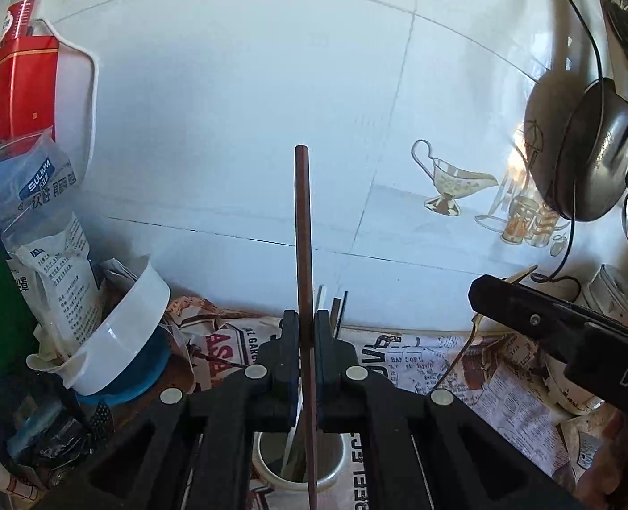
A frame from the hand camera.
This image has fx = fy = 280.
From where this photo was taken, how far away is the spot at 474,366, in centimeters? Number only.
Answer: 43
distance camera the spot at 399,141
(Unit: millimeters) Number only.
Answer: 263
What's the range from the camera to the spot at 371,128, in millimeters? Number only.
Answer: 256
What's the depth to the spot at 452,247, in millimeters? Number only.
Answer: 342
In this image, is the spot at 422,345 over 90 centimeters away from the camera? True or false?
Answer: false
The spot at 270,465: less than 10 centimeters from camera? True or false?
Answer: false
